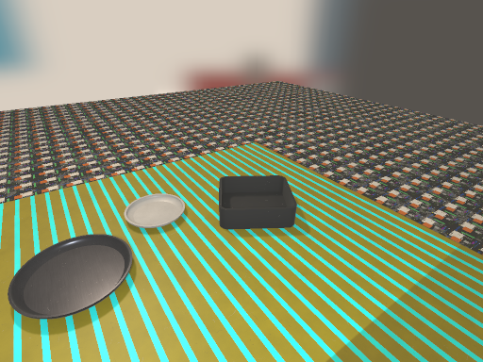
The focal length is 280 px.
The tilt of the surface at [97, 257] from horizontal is 0 deg.
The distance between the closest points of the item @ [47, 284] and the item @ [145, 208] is 51 millimeters.
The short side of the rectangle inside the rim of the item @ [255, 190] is 145 millimeters.
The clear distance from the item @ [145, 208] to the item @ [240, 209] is 82 millimeters.
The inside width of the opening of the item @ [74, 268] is 183 millimeters.
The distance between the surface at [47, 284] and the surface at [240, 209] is 370 millimeters.
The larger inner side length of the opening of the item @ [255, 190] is 163 millimeters.
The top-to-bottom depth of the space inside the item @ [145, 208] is 12 millimeters.
